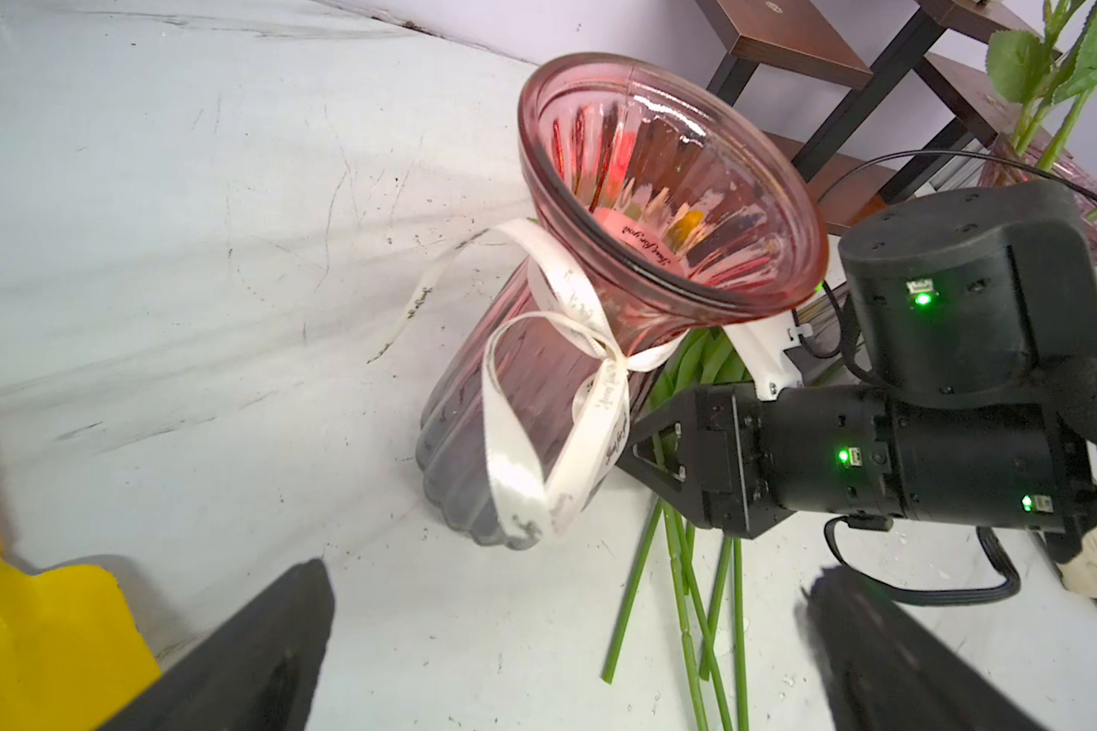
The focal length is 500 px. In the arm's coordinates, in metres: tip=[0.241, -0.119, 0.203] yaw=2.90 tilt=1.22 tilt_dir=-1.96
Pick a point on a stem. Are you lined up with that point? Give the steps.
Stem: at (646, 541)
Going straight down, the gripper lands at: (429, 702)
Offset right in the picture ~ 0.115 m
Offset up in the picture ~ 0.078 m
Picture right, in the arm's axes = (cos(yaw), sin(yaw)) = (cos(2.90), sin(2.90)) = (-0.971, 0.239)
Picture up, in the arm's axes = (-sin(yaw), cos(yaw)) = (-0.239, -0.971)
Move = offset right * picture right + offset up * picture up = 0.115 * (-0.971, 0.239) + 0.078 * (-0.239, -0.971) = (-0.130, -0.048) m
New position = tip + move = (0.241, -0.119) + (-0.130, -0.048) = (0.111, -0.167) m
Distance to move = sqrt((-0.130)**2 + (-0.048)**2) = 0.139 m
Lined up (within 0.02 m)? 0.139 >= 0.02, so no
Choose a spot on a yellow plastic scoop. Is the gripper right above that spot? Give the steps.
Yellow plastic scoop: at (36, 661)
Going straight down, the gripper lands at: (429, 702)
Offset right in the picture ~ -0.147 m
Offset up in the picture ~ 0.006 m
Picture right, in the arm's axes = (cos(yaw), sin(yaw)) = (cos(2.90), sin(2.90)) = (-0.971, 0.239)
Picture up, in the arm's axes = (-sin(yaw), cos(yaw)) = (-0.239, -0.971)
Move = offset right * picture right + offset up * picture up = -0.147 * (-0.971, 0.239) + 0.006 * (-0.239, -0.971) = (0.141, -0.041) m
New position = tip + move = (0.241, -0.119) + (0.141, -0.041) = (0.382, -0.160) m
Distance to move = sqrt(0.141**2 + (-0.041)**2) = 0.147 m
Lined up (within 0.02 m)? 0.147 >= 0.02, so no
